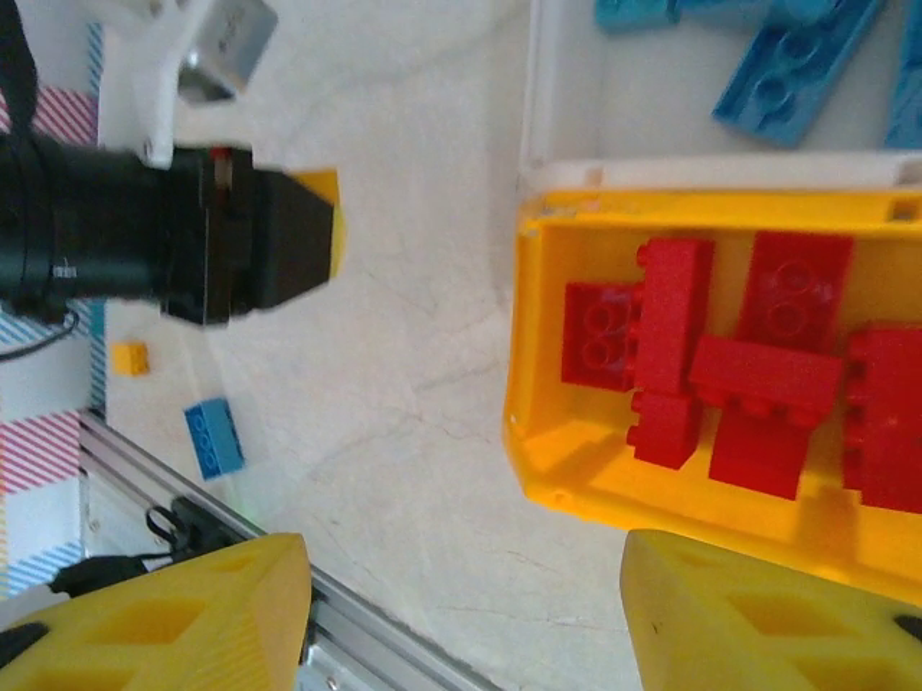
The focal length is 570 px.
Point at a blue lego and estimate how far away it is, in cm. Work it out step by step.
Position in the image: (775, 94)
Endpoints: (756, 35), (834, 82)
Size in the image = sqrt((834 - 756)^2 + (82 - 35)^2) = 91 px
Physical size: about 3.4 cm
Distance = focal length * physical size / size in the image = 570 * 3.4 / 91 = 21.3 cm
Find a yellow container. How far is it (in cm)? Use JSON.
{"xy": [574, 464], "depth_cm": 23.7}
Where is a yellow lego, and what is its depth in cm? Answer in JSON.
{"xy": [130, 353], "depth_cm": 54.6}
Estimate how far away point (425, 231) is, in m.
0.339
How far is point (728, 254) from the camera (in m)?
0.238
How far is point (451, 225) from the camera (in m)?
0.328
